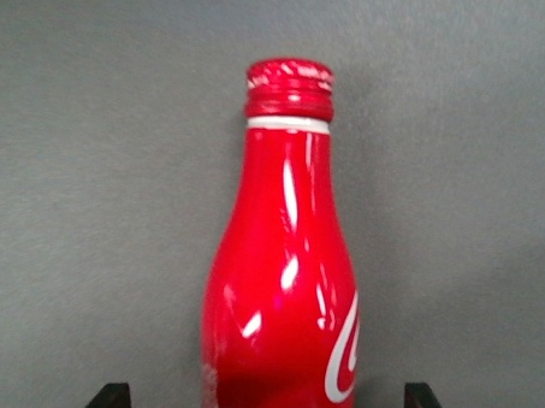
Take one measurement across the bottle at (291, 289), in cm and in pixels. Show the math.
True size ≈ 4.6 cm
Endpoints: (207, 289), (356, 290)
Apparent size = √((356 - 207)² + (290 - 289)²) = 149 px
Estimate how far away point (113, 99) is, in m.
0.172
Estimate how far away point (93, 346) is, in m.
0.180
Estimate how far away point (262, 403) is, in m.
0.132
